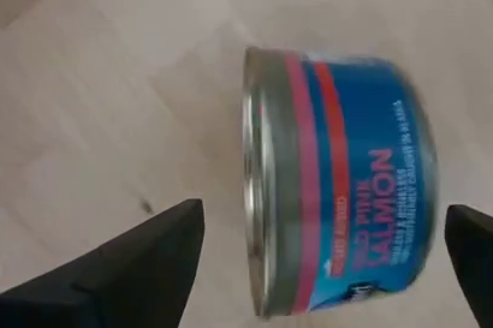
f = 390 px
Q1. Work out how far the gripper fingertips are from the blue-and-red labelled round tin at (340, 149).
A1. 3.1 centimetres

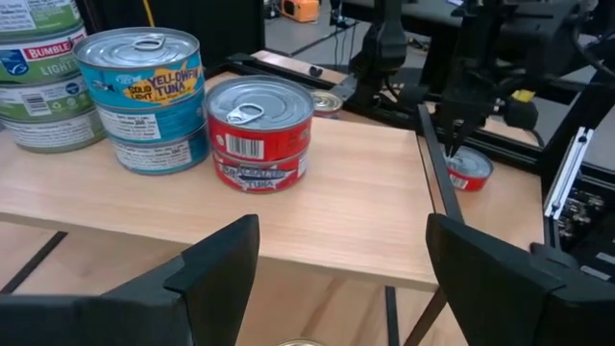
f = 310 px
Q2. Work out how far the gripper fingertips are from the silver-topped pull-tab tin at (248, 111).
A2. 15.5 centimetres

